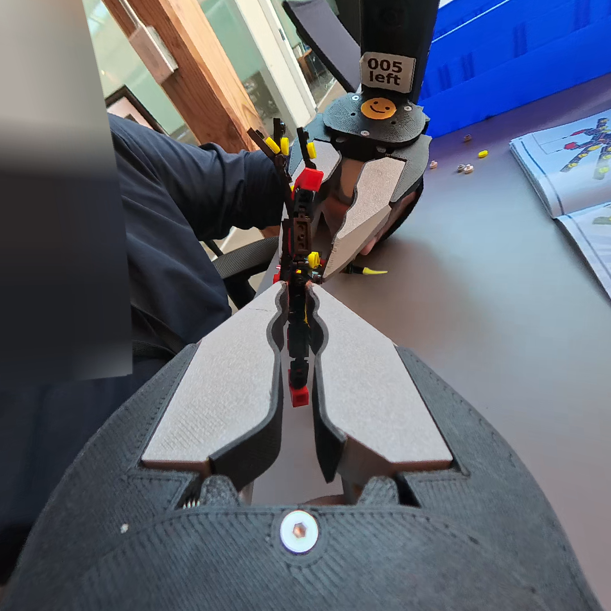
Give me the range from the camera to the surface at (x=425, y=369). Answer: 3.5 in, roughly.
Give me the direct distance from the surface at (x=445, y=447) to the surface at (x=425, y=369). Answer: roughly 1.0 in
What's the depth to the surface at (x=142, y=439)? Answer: 2.6 in, roughly.
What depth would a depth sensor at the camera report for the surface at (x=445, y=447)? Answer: I'd say 2.6 in.
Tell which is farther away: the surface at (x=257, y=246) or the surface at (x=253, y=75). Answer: The surface at (x=253, y=75) lies farther out.
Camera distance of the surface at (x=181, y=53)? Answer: Somewhere near 36.3 in.
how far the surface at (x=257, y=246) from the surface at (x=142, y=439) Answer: Close to 21.7 in.
